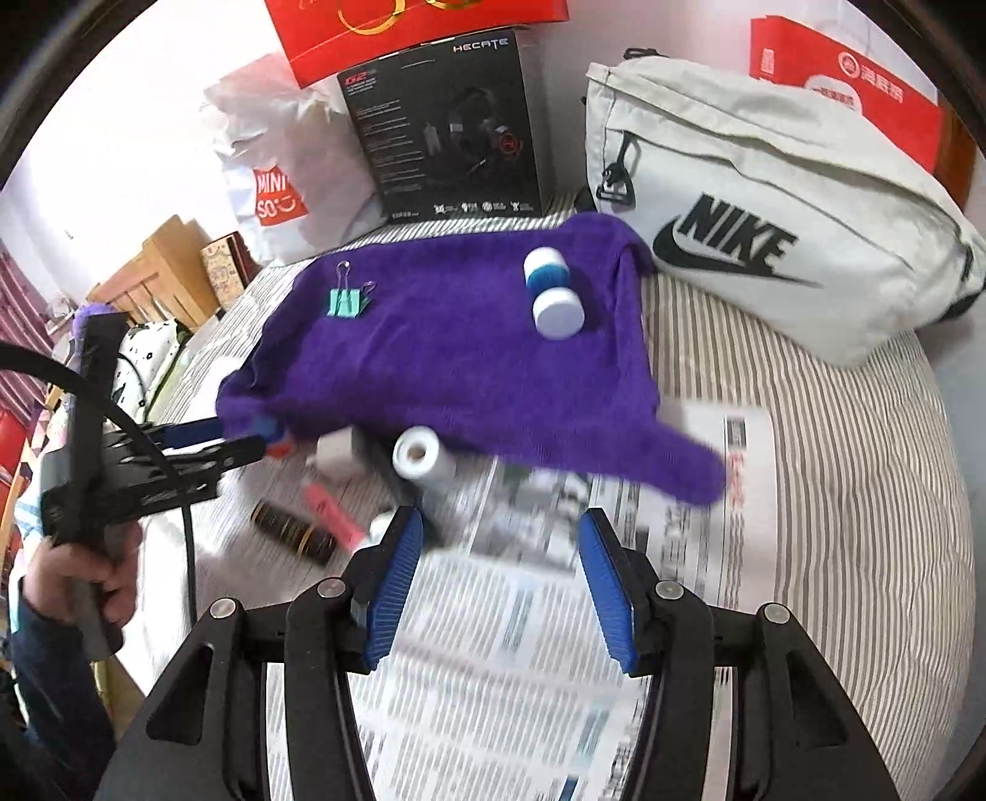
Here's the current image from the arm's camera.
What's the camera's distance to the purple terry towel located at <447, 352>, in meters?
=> 0.289 m
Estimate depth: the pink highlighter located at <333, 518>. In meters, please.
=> 0.218 m
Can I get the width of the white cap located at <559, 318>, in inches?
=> 1.4 in
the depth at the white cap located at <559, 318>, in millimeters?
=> 261 mm
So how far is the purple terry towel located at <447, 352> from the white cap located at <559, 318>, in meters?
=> 0.090 m
